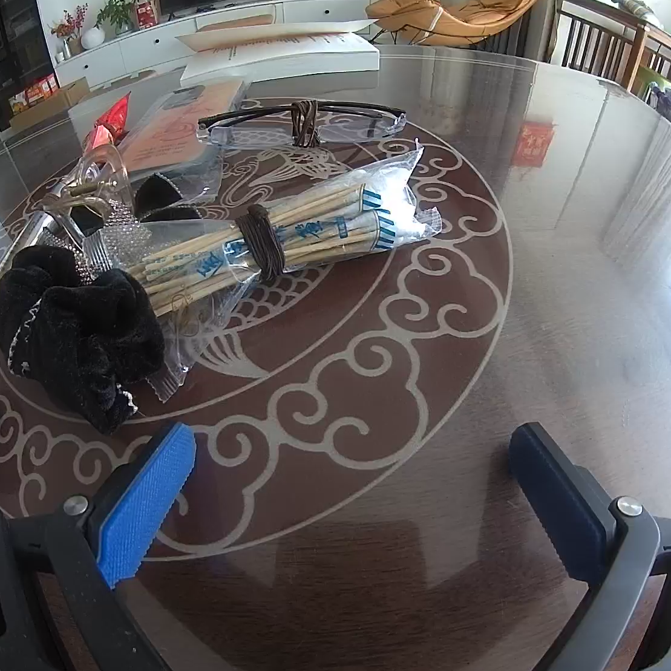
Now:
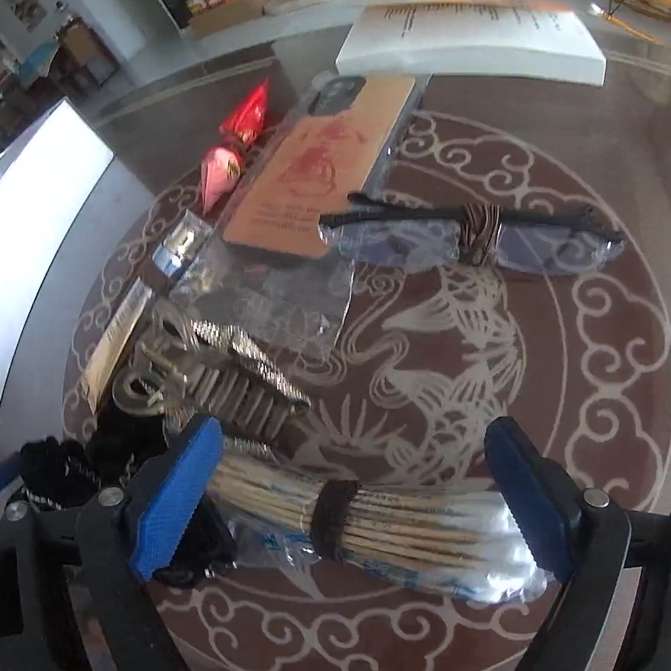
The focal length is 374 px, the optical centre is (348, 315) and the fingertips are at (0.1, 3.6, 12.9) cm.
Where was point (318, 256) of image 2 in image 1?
[194, 159]
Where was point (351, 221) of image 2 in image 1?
[220, 120]
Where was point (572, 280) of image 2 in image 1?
[376, 143]
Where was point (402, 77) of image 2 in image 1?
[231, 81]
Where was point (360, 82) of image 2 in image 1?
[201, 88]
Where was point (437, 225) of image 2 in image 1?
[277, 116]
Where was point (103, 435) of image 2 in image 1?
[23, 268]
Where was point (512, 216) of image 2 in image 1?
[326, 109]
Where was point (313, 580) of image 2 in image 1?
[249, 359]
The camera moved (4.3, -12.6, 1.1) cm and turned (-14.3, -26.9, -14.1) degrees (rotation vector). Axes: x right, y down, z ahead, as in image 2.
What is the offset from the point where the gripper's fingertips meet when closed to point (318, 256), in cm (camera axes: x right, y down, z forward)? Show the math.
Same point in image 1: (194, 159)
Lens distortion: too large to triangulate
Estimated depth ≈ 17.2 cm
Right of the camera = (x − centre x) × depth ÷ focal length = (318 − 348) × 17.2 ÷ 374 = -1.4 cm
Down from the camera = (y − centre y) × depth ÷ focal length = (256 − 315) × 17.2 ÷ 374 = -2.7 cm
Offset = (right, down, depth) − fingertips = (-1.4, -2.7, 17.2) − (0.1, 3.6, 12.9) = (-1.5, -6.3, 4.3) cm
Between the fingers? no
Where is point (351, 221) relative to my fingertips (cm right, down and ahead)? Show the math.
Same point in image 1: (220, 120)
Lens distortion: too large to triangulate
Estimated depth ≈ 15.0 cm
Right of the camera = (x − centre x) × depth ÷ focal length = (351 − 348) × 15.0 ÷ 374 = 0.1 cm
Down from the camera = (y − centre y) × depth ÷ focal length = (221 − 315) × 15.0 ÷ 374 = -3.8 cm
Offset = (right, down, depth) − fingertips = (0.1, -3.8, 15.0) − (0.1, 3.6, 12.9) = (0.0, -7.4, 2.1) cm
Between the fingers? no
